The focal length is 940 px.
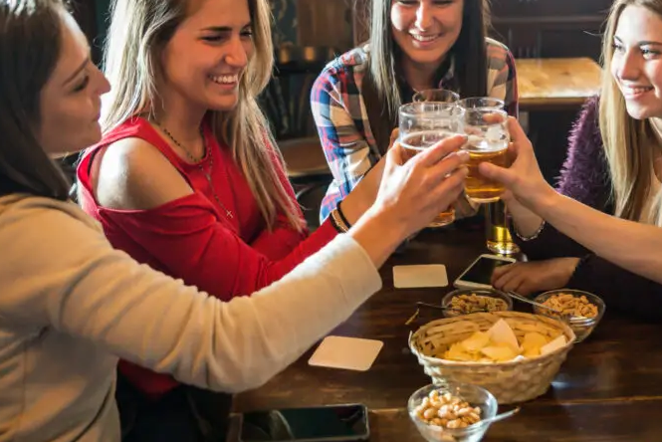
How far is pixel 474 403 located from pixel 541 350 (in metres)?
0.15

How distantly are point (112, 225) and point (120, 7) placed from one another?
44 cm

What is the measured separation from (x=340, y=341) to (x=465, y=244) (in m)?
0.52

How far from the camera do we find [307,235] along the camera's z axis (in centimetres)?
220

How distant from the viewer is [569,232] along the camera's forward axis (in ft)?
5.73

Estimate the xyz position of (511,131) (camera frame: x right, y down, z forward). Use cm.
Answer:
(33, -16, 170)

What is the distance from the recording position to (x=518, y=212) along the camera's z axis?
190 centimetres

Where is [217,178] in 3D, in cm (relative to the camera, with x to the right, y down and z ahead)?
(-23, -9, 196)

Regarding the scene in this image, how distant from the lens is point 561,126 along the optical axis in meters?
4.67

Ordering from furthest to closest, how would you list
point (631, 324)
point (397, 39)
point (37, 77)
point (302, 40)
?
point (302, 40)
point (397, 39)
point (631, 324)
point (37, 77)

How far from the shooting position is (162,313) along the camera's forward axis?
1.23m

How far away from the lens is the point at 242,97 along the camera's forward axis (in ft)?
6.67

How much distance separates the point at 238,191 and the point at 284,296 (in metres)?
0.74

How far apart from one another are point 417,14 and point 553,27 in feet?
9.25

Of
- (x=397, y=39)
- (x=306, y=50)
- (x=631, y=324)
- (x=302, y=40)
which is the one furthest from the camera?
(x=302, y=40)

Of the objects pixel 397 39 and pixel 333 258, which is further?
pixel 397 39

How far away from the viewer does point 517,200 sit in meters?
1.80

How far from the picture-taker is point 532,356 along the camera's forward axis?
136 centimetres

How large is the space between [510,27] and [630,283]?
3481 mm

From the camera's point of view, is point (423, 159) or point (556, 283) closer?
point (423, 159)

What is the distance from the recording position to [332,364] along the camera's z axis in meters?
1.53

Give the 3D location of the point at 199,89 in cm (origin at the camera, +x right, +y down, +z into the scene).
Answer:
(-25, -26, 185)

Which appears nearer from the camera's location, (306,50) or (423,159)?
(423,159)
